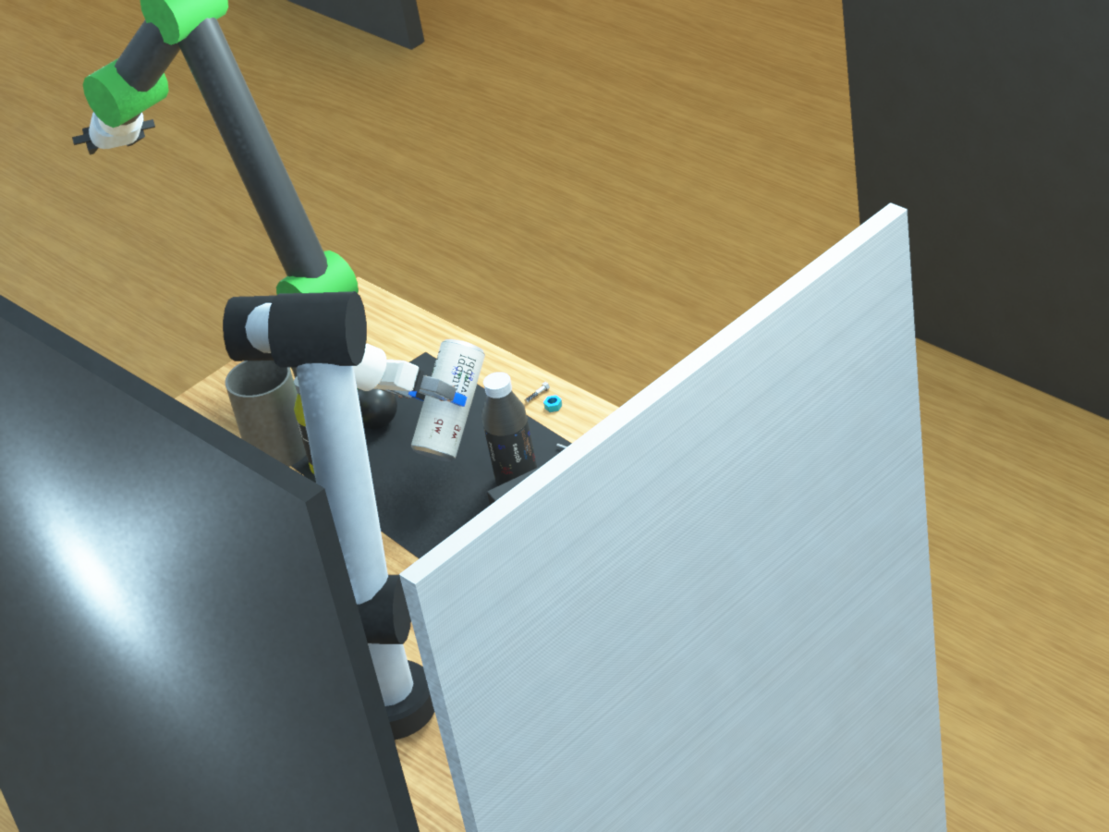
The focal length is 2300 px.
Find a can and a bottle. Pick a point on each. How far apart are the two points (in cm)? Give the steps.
Can: pixel (446, 415), depth: about 263.0 cm
Bottle: pixel (506, 430), depth: about 260.5 cm
Difference in the image plane: about 7.1 cm
Depth difference = 263.0 - 260.5 = 2.5 cm
Total distance = sqrt(difference in the image plane^2 + depth difference^2) = sqrt(7.1^2 + 2.5^2) = 7.5 cm
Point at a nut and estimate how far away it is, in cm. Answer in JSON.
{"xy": [553, 403], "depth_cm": 278.6}
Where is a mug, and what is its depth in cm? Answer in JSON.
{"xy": [266, 409], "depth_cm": 270.9}
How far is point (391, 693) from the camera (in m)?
2.366
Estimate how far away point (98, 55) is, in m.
5.506
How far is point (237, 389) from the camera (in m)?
2.758
